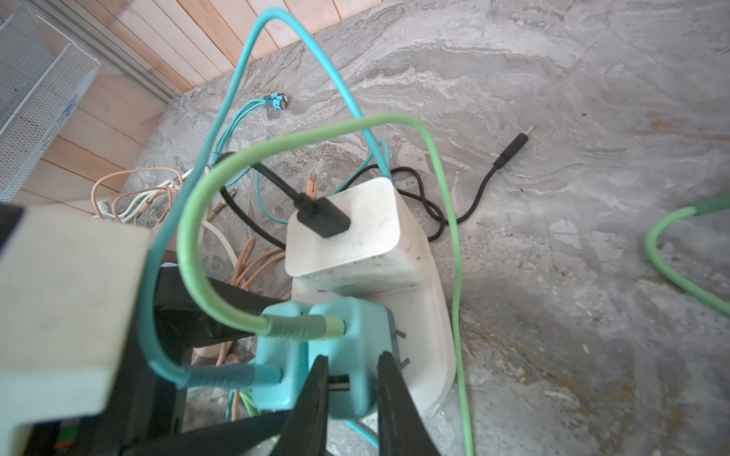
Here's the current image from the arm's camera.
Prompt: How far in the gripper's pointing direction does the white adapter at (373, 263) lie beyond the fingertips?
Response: Approximately 20 millimeters

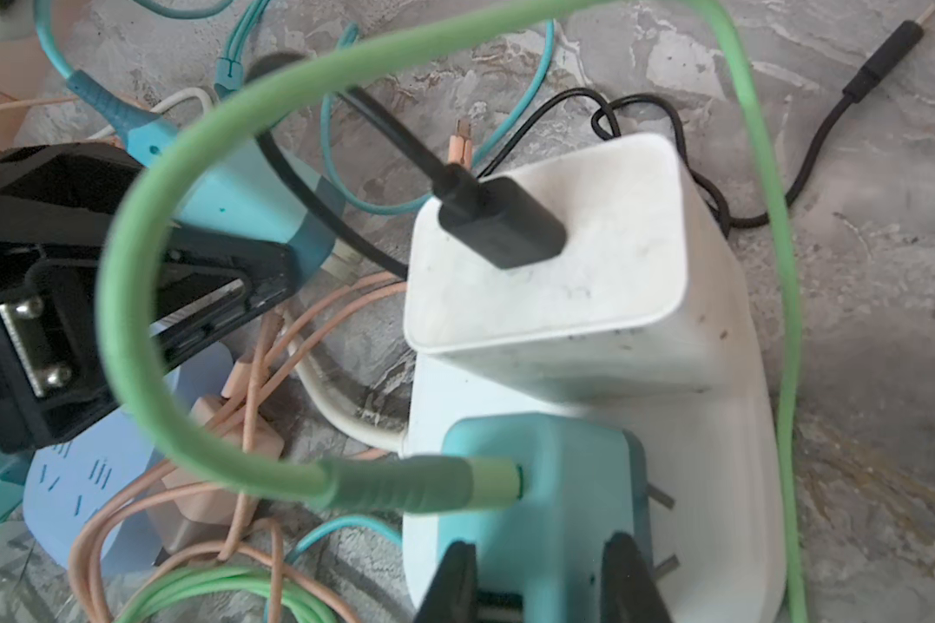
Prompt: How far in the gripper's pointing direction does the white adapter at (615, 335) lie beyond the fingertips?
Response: Approximately 15 millimeters

